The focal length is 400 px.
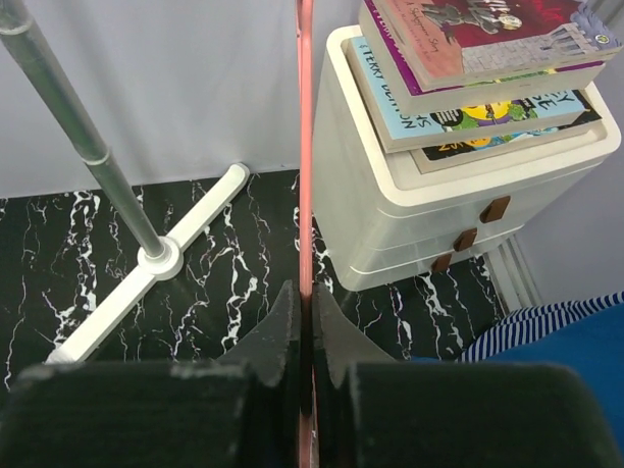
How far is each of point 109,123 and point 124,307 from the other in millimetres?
236

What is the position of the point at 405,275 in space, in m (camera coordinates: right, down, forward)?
(0.134, 0.060, 0.573)

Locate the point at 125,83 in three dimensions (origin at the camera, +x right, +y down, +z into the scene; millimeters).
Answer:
(-209, -170, 447)

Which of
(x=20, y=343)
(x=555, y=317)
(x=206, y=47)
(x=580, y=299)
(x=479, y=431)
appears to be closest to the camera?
(x=479, y=431)

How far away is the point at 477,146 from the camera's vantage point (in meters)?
0.372

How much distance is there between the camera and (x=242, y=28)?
16.26 inches

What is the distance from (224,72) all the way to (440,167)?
0.886ft

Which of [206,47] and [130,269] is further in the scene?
[130,269]

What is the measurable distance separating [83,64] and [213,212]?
0.248 meters

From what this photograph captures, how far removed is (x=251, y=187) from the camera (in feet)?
2.083

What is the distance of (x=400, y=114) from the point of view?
0.354m

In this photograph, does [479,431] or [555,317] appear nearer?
[479,431]

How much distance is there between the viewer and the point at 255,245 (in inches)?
23.35

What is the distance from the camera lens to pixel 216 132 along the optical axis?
1.806ft

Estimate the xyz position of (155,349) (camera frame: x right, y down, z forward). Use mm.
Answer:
(-205, 151, 519)

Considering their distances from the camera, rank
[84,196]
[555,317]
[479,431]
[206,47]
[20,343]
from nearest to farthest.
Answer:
[479,431] < [206,47] < [555,317] < [20,343] < [84,196]

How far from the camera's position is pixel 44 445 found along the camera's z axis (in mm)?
30

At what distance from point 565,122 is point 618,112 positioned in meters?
0.147

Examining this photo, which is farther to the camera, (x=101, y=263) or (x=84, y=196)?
(x=84, y=196)

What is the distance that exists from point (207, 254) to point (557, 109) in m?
0.460

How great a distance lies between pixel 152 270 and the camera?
0.534 metres

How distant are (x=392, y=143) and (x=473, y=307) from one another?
0.343 metres

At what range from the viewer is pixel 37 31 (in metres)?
0.236
